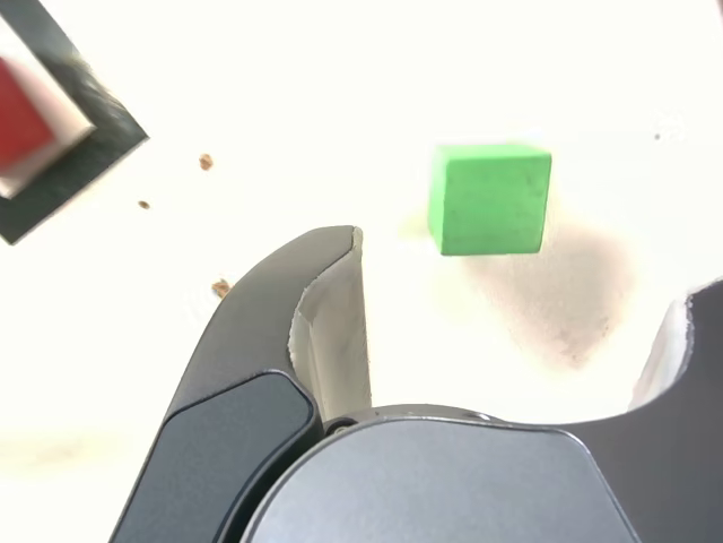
Could you estimate how far the point at 212,454 is from the camera? (Unit: metres)
0.062 meters, roughly.
For this image, is the point at 436,62 less than 0.37 meters away from the camera? Answer yes or no.
yes
Give me the direct distance from the point at 201,393 to the point at 436,62. (Unit: metres)
~0.167 meters
So which is further, the point at 201,393 or the point at 470,189?
the point at 470,189
is the point at 70,49 further away than 0.088 meters from cam
Answer yes or no.
yes
The point at 578,131 is how far from the camera? (Unit: metres)
Around 0.195 meters.
What's the camera's distance to the point at 671,19? (Unit: metres)
Somewhere near 0.177 meters.
Roughly how far is the point at 212,454 from the point at 671,19 in the actual scene? (Unit: metres)
I'd say 0.226 meters.
